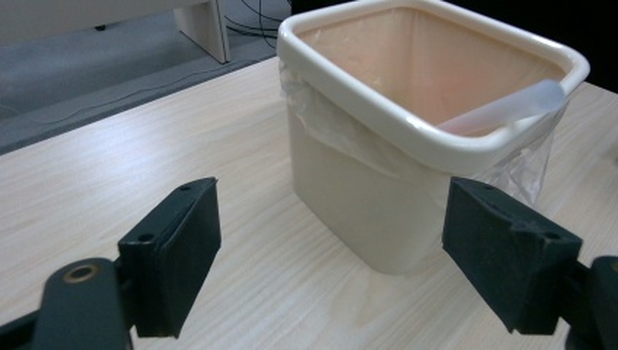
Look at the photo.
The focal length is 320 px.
As far as I can tell, the bin @ (350, 197) is 22.8 cm from the camera.
The estimated depth of point (515, 257) from the camera is 6.9 cm.
The photo places the pale translucent tube @ (502, 110) at a depth of 15.4 cm.
Going straight from the pale translucent tube @ (502, 110) to point (21, 270) covers 34.9 cm.
Along the camera's viewing axis, point (403, 37) is 29.1 cm out.
Seen from the camera, point (566, 165) lies further off than point (214, 333) by about 13.2 cm.
The direct distance between point (566, 165) and the bin @ (350, 197) works out to 29.0 cm.
The distance from point (214, 333) to point (515, 257) is 21.0 cm.
